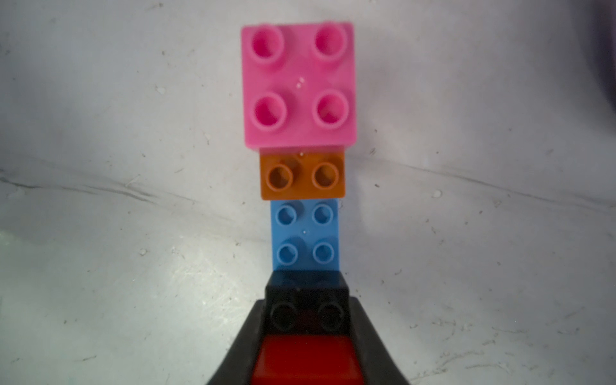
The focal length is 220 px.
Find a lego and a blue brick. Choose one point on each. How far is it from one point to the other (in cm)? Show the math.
Lego: at (298, 59), depth ~ 6.1 cm
Blue brick: at (304, 221), depth ~ 9.4 cm
Offset in the image plane ~ 4.7 cm
Depth offset = 9.4 - 6.1 = 3.3 cm
Total distance = sqrt(offset in the image plane**2 + depth offset**2) = sqrt(4.7**2 + 3.3**2) = 5.7 cm
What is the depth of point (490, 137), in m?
0.114
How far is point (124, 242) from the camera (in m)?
0.118
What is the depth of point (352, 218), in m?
0.117
